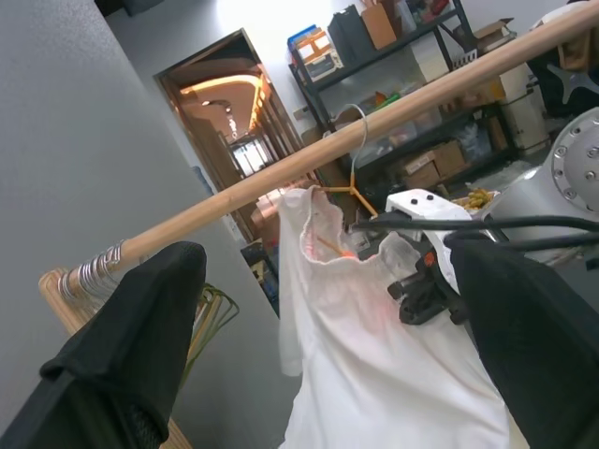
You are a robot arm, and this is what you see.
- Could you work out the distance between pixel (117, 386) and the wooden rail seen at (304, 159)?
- Approx. 299mm
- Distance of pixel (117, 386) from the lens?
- Approx. 62mm
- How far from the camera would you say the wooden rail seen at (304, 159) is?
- Approx. 345mm
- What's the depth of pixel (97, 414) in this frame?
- Approx. 62mm
